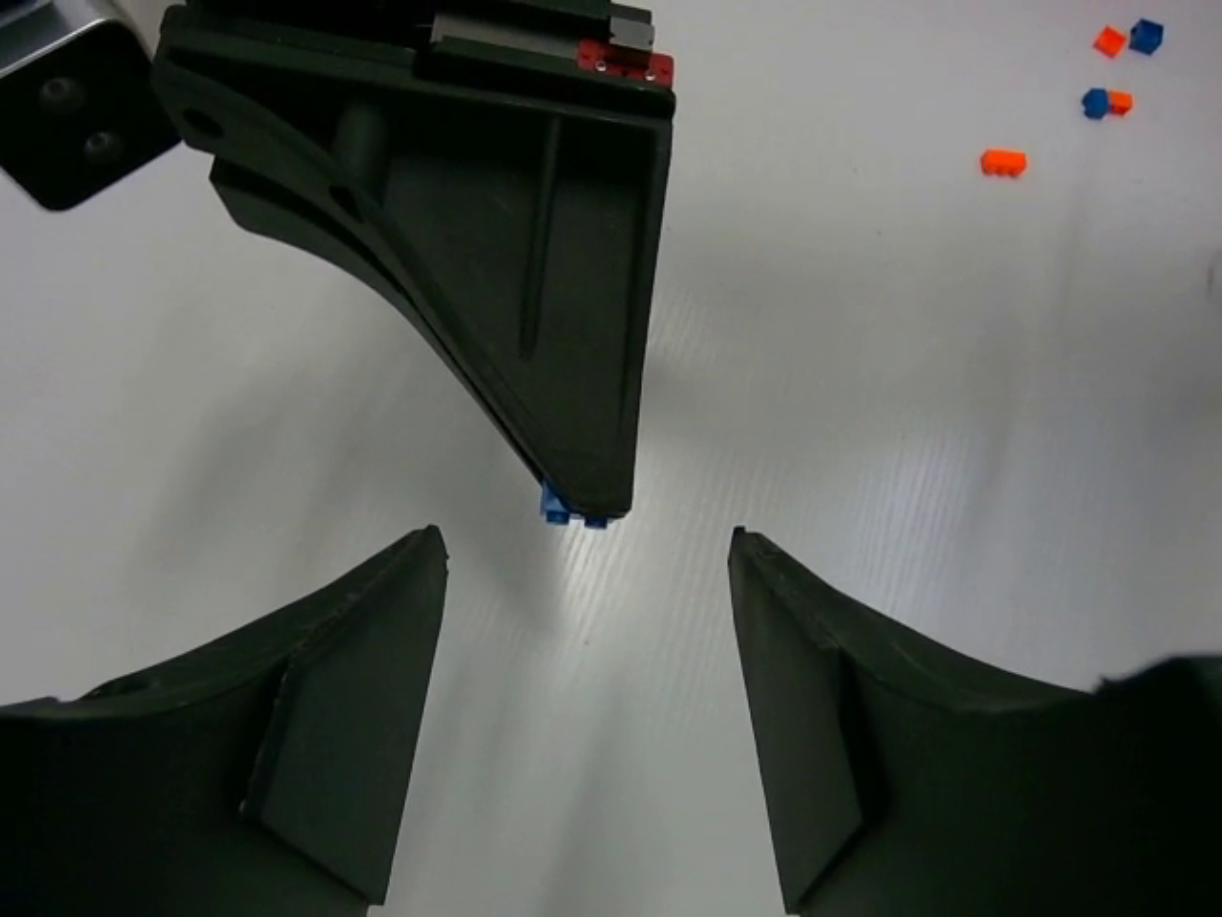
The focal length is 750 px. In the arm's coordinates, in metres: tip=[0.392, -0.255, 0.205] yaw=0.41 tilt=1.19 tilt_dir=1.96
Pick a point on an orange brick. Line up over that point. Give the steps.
Orange brick: at (1007, 163)
Spot straight below the gripper: (575, 639)
Gap right in the image ~ 0.247 m
Gap up in the image ~ 0.268 m
Image right, in the arm's axes = (cos(yaw), sin(yaw)) = (cos(0.41), sin(0.41)) = (0.917, 0.399)
Image up, in the arm's axes = (-sin(yaw), cos(yaw)) = (-0.399, 0.917)
Move = gap right * image right + gap up * image up = 0.247 * (0.917, 0.399) + 0.268 * (-0.399, 0.917) = (0.120, 0.344) m
Goal = tip + move = (0.392, -0.255) + (0.120, 0.344) = (0.512, 0.089) m
Length of the move = sqrt(0.120**2 + 0.344**2) = 0.364 m
Lined up before the move (within 0.02 m)? 0.364 >= 0.02, so no
